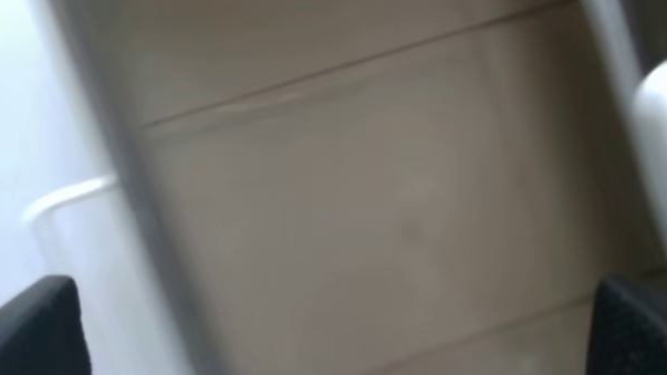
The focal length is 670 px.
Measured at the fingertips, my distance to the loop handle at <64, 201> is 7 in.
